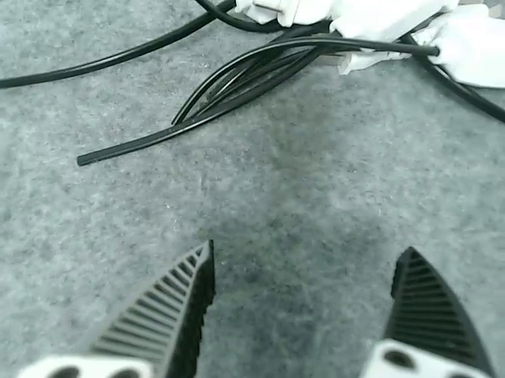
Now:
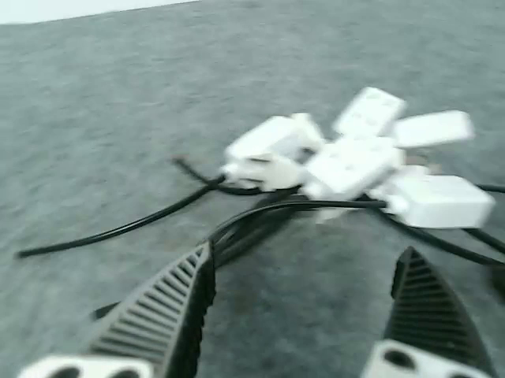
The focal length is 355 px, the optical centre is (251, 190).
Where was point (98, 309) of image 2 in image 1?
[82, 155]
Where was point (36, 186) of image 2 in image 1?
out of view
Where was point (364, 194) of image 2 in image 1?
[405, 40]
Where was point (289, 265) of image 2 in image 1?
[304, 121]
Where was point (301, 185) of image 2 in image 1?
[329, 22]
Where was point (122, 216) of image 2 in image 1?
[103, 47]
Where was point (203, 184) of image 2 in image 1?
[204, 13]
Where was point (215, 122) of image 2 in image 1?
out of view
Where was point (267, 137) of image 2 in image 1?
out of view
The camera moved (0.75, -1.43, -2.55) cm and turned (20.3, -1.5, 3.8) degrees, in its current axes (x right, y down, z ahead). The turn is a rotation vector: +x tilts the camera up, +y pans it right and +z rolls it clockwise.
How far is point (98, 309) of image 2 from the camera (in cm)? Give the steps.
Match in image 1: (82, 155)
Lens distortion: small
Without the rotation = (82, 155) rotated by (-20.3, 1.5, -3.8) degrees = (90, 294)
Parallax in y = 294 - 309 = -15 px
Pixels from centre = 294 - 190 = 104 px
Depth = (focal length * move down - pixels from centre * move ahead) / parallax = (355 * (-1.43) - 104 * (-2.55)) / (-15) = (-507.65 - (-265.2)) / (-15) = -242.45 / (-15) = 16.2 cm
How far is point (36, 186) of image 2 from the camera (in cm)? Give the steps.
Match in image 1: out of view, so can't triangulate
Estimated depth ≈ 21.5 cm
